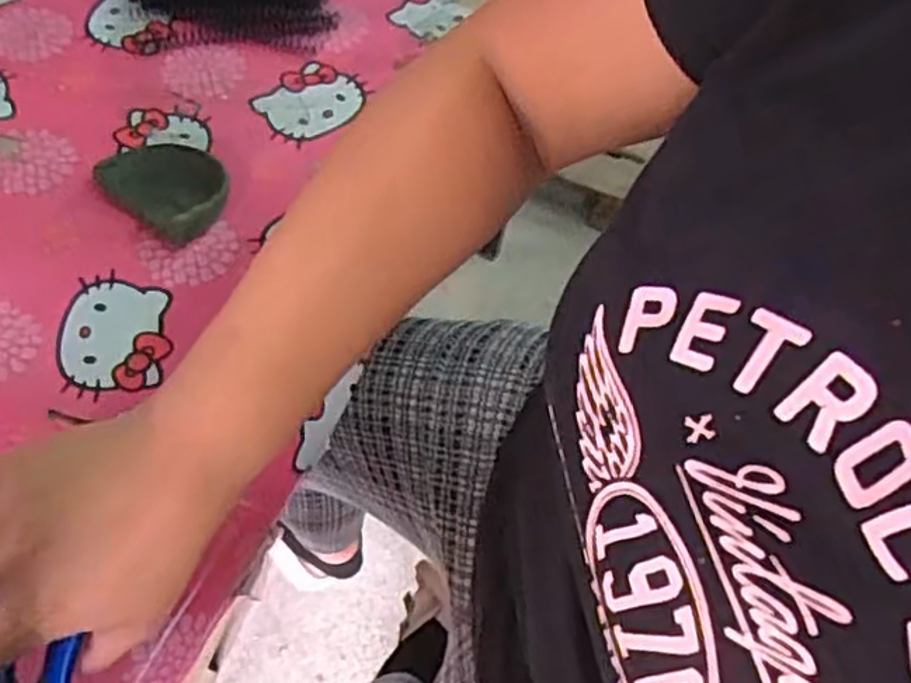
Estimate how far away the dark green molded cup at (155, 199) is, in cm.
57.4
